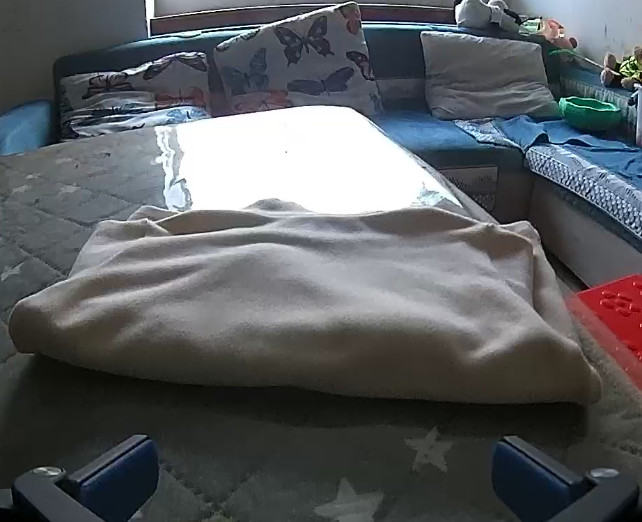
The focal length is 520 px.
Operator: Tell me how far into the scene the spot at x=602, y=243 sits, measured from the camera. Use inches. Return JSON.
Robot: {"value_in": 53.9}
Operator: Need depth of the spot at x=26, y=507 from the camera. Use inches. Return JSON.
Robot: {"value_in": 2.6}
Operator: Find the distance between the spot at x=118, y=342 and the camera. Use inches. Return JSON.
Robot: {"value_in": 8.7}
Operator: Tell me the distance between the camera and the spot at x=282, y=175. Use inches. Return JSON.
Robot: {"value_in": 18.3}
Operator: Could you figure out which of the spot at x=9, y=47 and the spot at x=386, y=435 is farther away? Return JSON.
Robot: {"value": "spot at x=9, y=47"}
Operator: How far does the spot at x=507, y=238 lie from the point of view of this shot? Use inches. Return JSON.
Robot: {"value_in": 11.5}
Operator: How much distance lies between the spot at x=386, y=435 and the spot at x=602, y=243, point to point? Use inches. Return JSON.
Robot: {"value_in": 56.4}
